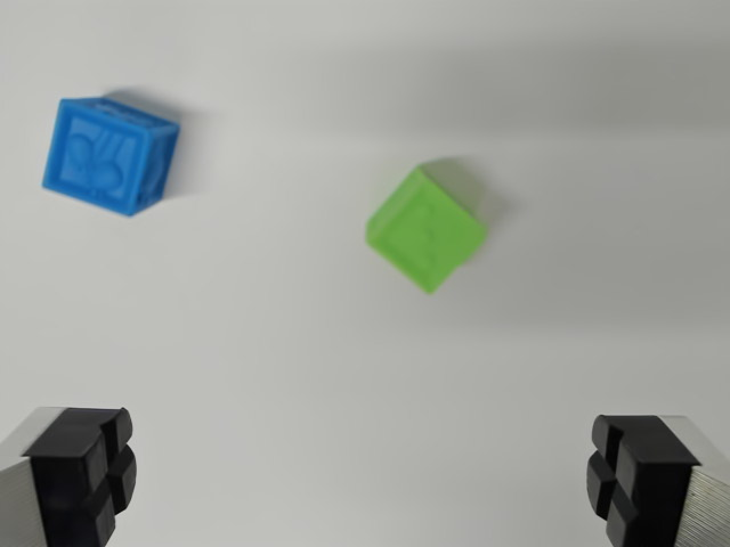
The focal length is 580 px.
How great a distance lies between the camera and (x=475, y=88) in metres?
0.370

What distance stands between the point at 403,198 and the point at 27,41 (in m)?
0.257

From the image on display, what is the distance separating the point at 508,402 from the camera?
436mm

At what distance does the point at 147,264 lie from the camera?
1.338 ft

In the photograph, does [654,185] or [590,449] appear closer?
[654,185]

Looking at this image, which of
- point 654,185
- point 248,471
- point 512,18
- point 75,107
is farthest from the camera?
point 248,471

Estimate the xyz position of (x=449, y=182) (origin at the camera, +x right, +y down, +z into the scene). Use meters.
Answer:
(0.051, -0.062, 0.388)

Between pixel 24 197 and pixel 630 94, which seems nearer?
pixel 630 94

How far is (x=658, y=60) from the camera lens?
0.363m

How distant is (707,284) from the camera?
0.406 metres

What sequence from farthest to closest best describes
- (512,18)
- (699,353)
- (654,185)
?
(699,353), (654,185), (512,18)

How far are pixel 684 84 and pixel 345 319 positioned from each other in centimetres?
27.0

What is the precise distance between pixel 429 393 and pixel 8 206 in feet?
1.060

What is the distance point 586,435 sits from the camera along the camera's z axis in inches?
17.45

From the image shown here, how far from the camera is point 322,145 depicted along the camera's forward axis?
38.2cm

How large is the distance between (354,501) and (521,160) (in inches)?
11.55

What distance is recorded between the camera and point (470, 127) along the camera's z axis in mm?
377

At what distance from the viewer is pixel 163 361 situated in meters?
0.429

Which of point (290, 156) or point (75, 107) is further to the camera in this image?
point (290, 156)

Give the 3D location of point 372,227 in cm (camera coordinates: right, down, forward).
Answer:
(-0.1, -3.1, 36.6)

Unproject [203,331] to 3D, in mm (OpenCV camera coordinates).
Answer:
(-125, 41, 422)

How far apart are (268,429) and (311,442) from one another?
0.115 feet
